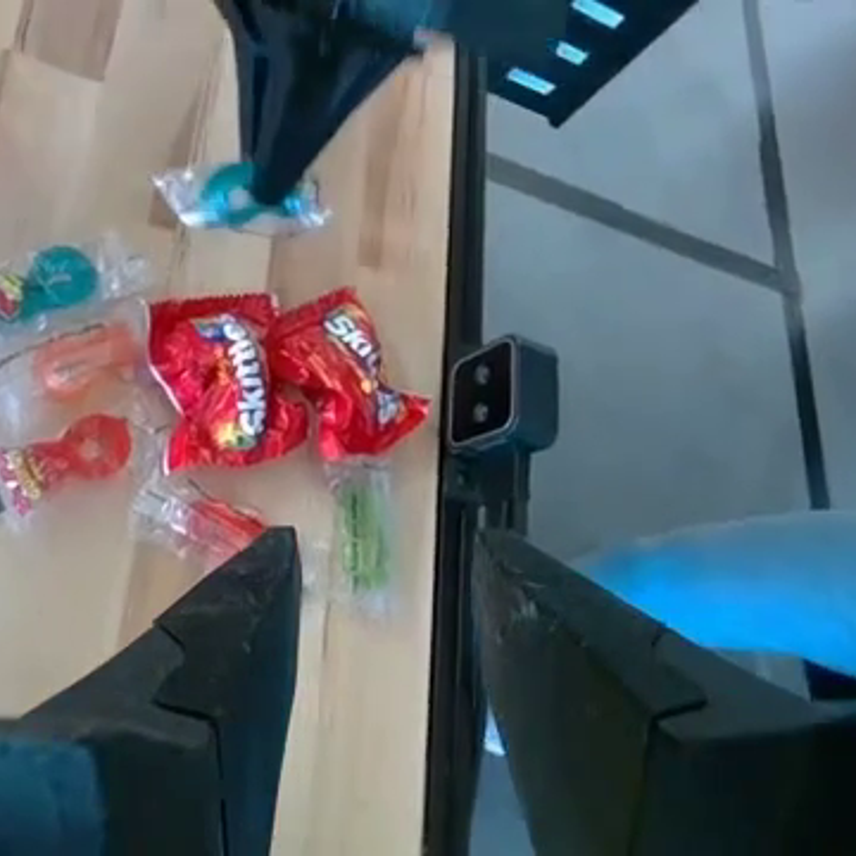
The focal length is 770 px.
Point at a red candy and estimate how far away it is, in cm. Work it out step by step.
Location: (241, 429)
Opposite edges: (214, 298), (240, 465)
Apparent size = √((240 − 214)² + (465 − 298)²) = 169 px
True size ≈ 7.2 cm
Depth = focal length × true size ÷ apparent size = 770 × 7.2 ÷ 169 = 32.8 cm
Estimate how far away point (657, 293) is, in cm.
177.9
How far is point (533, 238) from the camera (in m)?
1.652
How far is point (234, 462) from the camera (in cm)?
31.3
